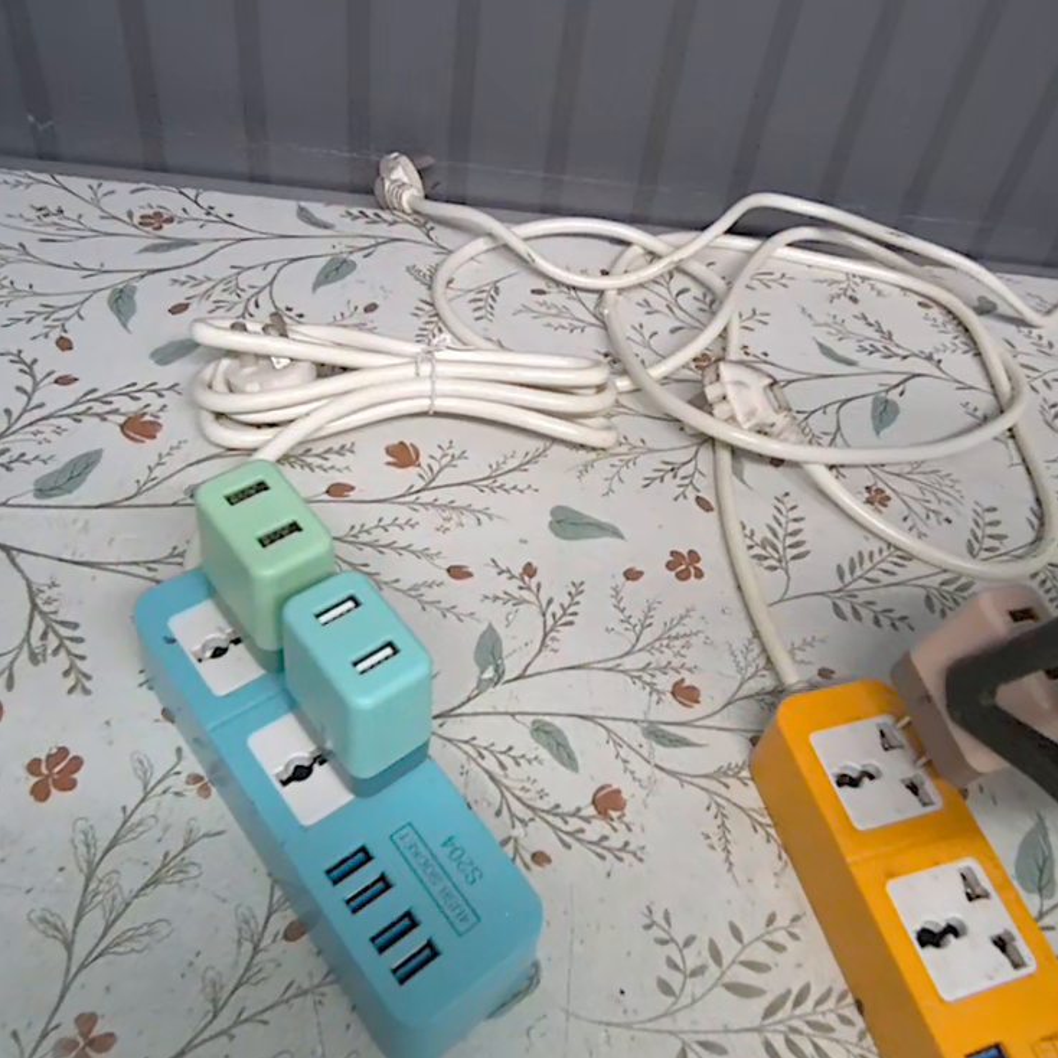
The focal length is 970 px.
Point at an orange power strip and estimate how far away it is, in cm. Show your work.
Location: (973, 1012)
Edge pixels: (865, 1018), (1041, 937)
Span in the image = sqrt((1041 - 865)^2 + (1018 - 937)^2) = 194 px
Real span: about 5.5 cm
Depth = focal length * real span / span in the image = 970 * 5.5 / 194 = 27.5 cm
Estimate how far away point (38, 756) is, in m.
0.30
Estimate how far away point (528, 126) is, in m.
0.56
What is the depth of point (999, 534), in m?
0.44
